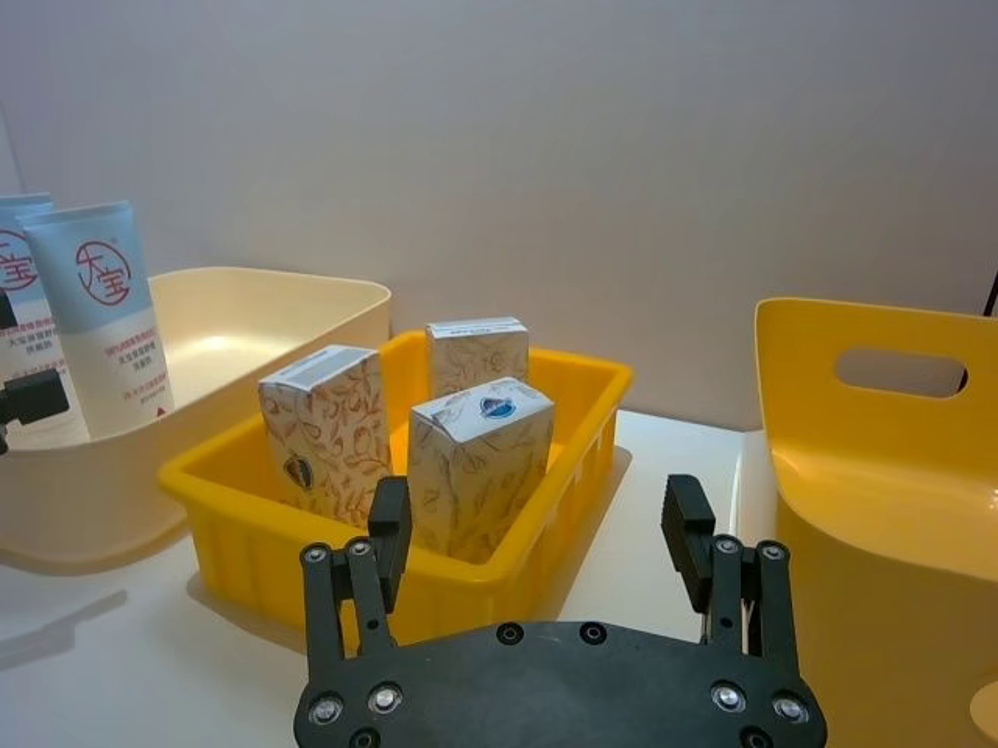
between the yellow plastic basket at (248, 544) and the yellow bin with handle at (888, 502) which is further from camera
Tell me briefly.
The yellow bin with handle.
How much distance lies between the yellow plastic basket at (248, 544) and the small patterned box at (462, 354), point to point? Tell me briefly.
About 165 millimeters apart.
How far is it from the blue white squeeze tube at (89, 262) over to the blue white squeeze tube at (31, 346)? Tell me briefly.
Close to 101 millimeters.
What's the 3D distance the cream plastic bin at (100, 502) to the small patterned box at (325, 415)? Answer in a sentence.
I'd say 125 millimeters.
